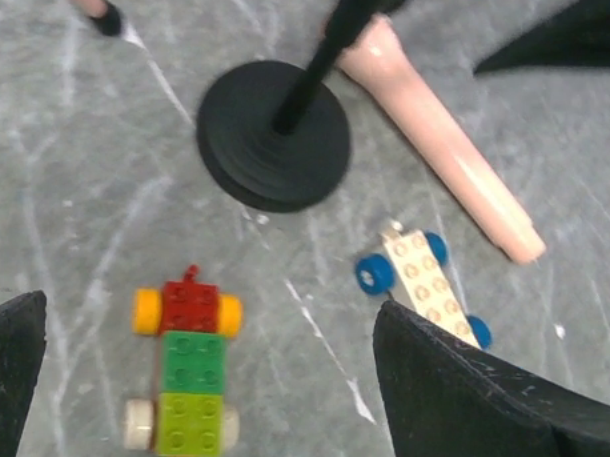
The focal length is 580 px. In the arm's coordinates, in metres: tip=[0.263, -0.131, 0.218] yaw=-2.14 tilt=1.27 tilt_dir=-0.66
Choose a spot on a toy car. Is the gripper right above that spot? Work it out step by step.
Toy car: pixel (184, 424)
Going straight down, the gripper lands at: (129, 394)
Gap right in the image: about 0.025 m
Gap up in the image: about -0.018 m
Image right, in the arm's axes = (cos(yaw), sin(yaw)) = (cos(-2.14), sin(-2.14)) = (-0.539, -0.842)
Image up, in the arm's axes = (-sin(yaw), cos(yaw)) = (0.842, -0.539)
Move = gap right * image right + gap up * image up = 0.025 * (-0.539, -0.842) + (-0.018) * (0.842, -0.539) = (-0.029, -0.011) m
Target = tip + move = (0.263, -0.131) + (-0.029, -0.011) = (0.234, -0.142) m
Distance to move = sqrt((-0.029)^2 + (-0.011)^2) = 0.031 m
Lined up (within 0.02 m)? 0.031 >= 0.02, so no
